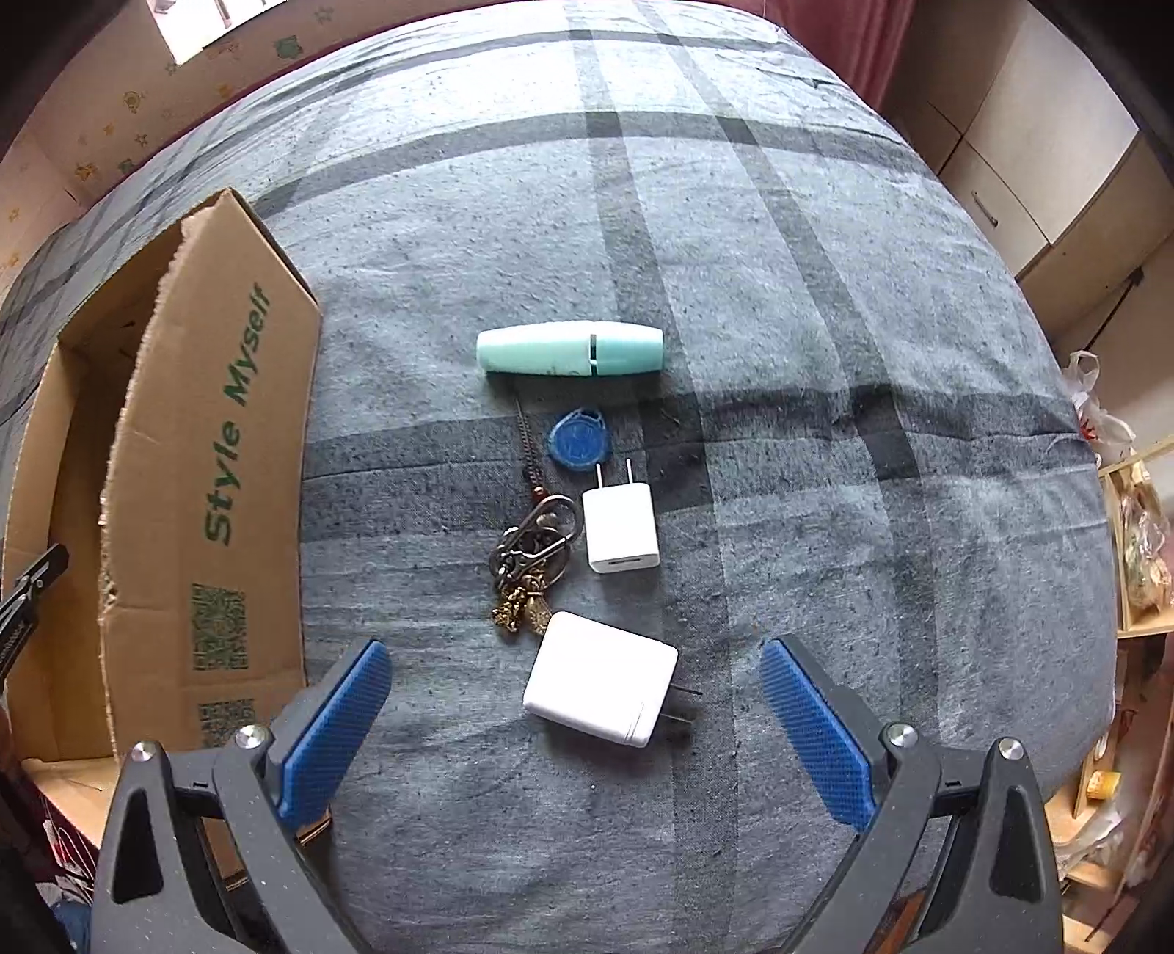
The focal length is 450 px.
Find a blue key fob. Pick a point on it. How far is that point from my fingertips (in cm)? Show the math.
Where the fingertips would meet: pixel (582, 634), depth ≈ 12.9 cm
Blue key fob: pixel (580, 442), depth ≈ 19.8 cm
Forward = object depth - fingertip depth = 19.8 - 12.9 = 6.9 cm
Right of the fingertips ≈ 0.0 cm
Down from the fingertips ≈ -6.6 cm
Straight-line distance = √(forward² + right² + down²) = √(6.9² + 0.0² + (-6.6)²) = 9.5 cm
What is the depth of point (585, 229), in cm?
23.3
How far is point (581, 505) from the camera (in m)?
0.19
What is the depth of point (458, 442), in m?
0.20
